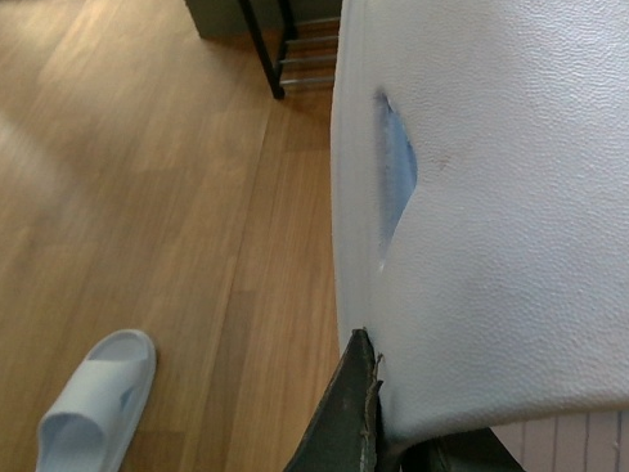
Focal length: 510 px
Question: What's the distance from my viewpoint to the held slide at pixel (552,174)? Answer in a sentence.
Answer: The camera is separated from the held slide at pixel (552,174) by 6.3 centimetres.

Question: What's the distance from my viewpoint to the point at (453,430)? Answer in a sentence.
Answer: The camera is separated from the point at (453,430) by 6.2 centimetres.

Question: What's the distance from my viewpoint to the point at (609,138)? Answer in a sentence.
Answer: The camera is separated from the point at (609,138) by 6.4 centimetres.

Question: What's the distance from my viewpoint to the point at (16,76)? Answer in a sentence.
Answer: The camera is separated from the point at (16,76) by 116.2 centimetres.

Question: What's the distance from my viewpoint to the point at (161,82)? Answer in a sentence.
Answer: The camera is separated from the point at (161,82) by 102.3 centimetres.

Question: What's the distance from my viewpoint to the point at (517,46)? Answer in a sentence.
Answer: The camera is separated from the point at (517,46) by 7.1 centimetres.

